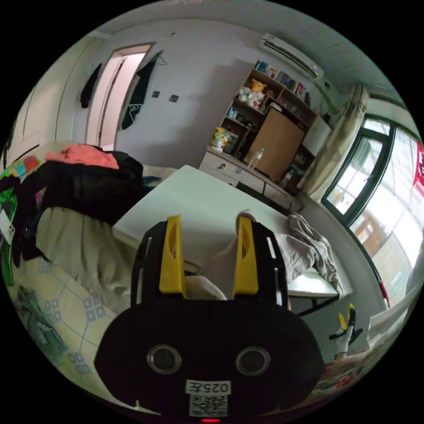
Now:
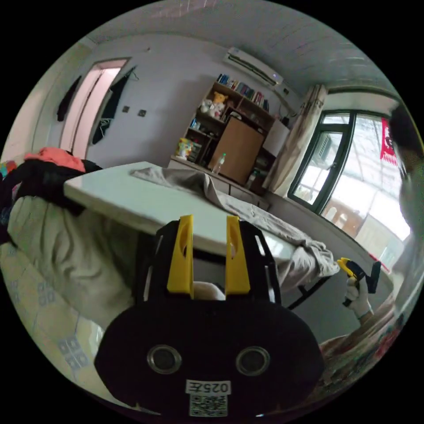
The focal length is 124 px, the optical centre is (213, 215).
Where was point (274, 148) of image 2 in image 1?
[313, 146]
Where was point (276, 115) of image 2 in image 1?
[317, 110]
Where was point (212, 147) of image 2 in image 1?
[249, 139]
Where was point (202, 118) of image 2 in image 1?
[240, 106]
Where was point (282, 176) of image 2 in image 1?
[319, 180]
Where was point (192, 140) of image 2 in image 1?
[228, 130]
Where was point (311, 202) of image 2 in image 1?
[342, 211]
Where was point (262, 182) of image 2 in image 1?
[297, 181]
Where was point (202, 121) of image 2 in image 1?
[239, 110]
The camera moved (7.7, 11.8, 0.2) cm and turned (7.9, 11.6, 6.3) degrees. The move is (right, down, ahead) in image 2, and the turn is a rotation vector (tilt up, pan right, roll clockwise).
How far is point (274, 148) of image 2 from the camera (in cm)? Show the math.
In image 1: (313, 146)
Lens distortion: too large to triangulate
Depth by eye ≈ 146.0 cm
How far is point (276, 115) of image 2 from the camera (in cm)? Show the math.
In image 1: (317, 110)
Lens distortion: too large to triangulate
Depth by eye ≈ 135.0 cm
